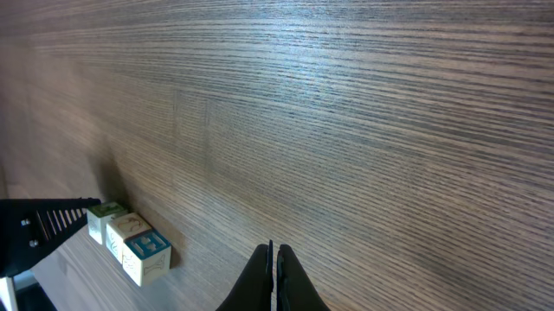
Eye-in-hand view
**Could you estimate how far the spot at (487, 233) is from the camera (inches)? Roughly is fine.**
~4 inches

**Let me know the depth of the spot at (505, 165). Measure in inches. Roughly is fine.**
~4 inches

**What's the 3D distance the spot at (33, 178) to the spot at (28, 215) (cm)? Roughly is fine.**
~30 centimeters

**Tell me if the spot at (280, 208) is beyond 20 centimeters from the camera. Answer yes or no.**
no

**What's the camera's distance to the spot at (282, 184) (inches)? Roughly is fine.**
~6 inches

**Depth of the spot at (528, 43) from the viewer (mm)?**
~92 millimeters

